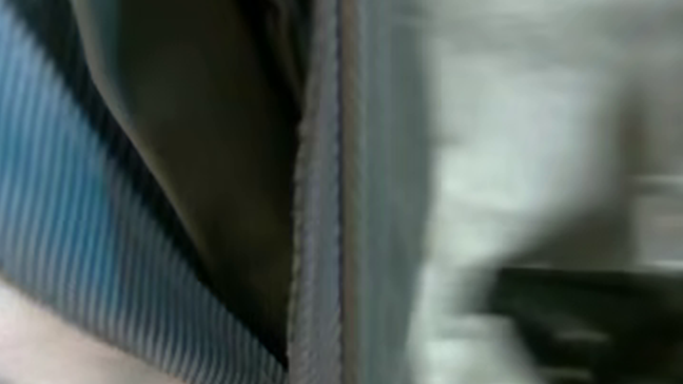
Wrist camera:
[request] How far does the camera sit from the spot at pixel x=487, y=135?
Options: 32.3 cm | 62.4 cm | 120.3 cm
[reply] 32.3 cm
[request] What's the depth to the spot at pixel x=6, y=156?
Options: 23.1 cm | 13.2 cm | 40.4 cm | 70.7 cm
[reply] 23.1 cm
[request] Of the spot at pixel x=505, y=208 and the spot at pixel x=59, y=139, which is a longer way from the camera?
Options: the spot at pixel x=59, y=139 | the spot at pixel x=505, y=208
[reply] the spot at pixel x=505, y=208
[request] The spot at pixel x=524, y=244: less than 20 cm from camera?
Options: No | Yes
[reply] No
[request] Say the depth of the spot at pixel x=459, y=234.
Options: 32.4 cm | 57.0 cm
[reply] 32.4 cm
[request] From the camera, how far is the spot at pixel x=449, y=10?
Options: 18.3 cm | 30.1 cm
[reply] 30.1 cm
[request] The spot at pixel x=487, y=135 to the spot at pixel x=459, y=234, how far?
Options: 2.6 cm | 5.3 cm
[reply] 5.3 cm
